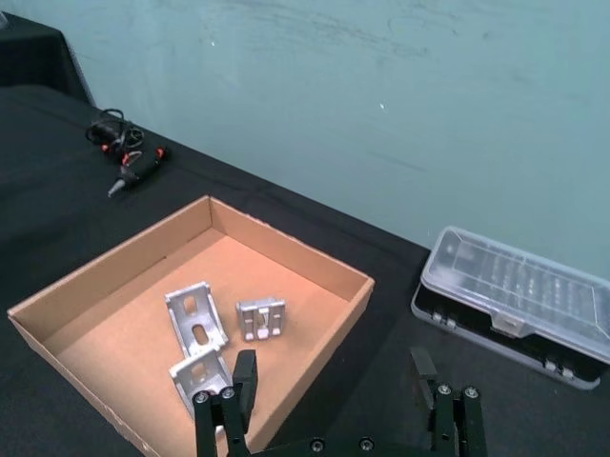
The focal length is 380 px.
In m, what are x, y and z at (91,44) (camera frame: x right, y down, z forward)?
(-0.573, -0.501, 1.004)

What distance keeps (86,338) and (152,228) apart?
10.8 centimetres

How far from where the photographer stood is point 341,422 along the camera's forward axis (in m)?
0.27

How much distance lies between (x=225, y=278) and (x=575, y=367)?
0.992ft

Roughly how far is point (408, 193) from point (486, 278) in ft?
1.28

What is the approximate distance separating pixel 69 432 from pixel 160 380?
6.2 centimetres

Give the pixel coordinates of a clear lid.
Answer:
(519, 294)

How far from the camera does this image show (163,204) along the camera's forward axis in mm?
447

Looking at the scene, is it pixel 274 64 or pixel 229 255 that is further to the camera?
pixel 274 64

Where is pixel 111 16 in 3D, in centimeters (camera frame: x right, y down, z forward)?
(-46.8, -51.9, 90.5)

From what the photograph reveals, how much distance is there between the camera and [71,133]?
56.0 centimetres

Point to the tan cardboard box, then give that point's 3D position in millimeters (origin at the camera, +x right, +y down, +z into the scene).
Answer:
(285, 244), at (-18, 14, 365)

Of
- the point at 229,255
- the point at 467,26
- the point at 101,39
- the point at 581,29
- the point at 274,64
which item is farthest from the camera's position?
the point at 101,39

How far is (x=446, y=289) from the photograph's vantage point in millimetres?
311

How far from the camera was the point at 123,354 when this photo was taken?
0.956 feet

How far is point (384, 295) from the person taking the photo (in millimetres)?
362

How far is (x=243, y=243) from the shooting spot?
0.40 meters

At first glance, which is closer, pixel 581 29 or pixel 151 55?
pixel 581 29

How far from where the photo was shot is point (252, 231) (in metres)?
0.39
